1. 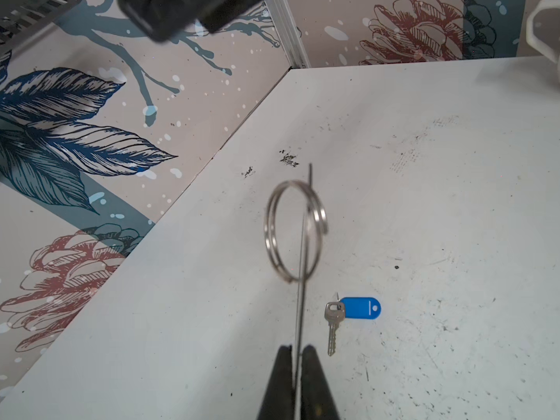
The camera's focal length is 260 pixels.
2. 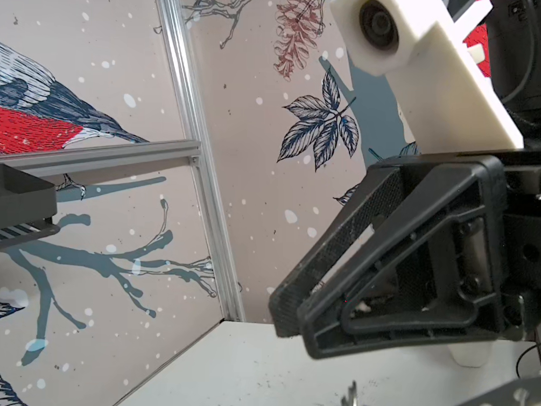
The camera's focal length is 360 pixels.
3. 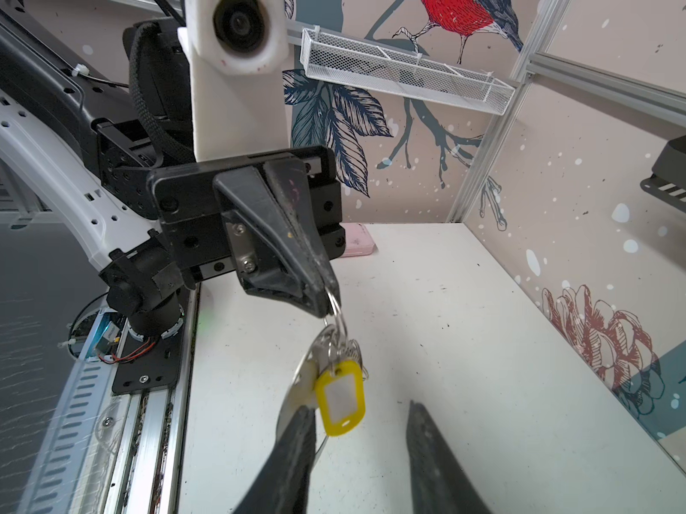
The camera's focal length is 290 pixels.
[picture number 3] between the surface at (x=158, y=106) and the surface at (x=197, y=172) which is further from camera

The surface at (x=158, y=106), by depth.

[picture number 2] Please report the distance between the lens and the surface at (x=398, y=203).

It's roughly 154 millimeters from the lens.

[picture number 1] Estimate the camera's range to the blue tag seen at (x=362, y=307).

Estimated at 294 millimeters.

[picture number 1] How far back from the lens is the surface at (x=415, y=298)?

The depth is 275 millimeters.

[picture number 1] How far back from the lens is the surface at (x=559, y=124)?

Its depth is about 307 millimeters.

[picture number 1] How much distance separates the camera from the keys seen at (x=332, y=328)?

The depth is 296 millimeters.

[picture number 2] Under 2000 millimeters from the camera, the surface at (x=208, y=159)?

yes

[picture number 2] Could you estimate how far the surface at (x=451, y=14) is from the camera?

Looks like 126 millimeters.

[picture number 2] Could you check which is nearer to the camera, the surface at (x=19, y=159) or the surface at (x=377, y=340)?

Looks like the surface at (x=377, y=340).

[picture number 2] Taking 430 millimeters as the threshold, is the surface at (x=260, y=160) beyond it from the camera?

yes

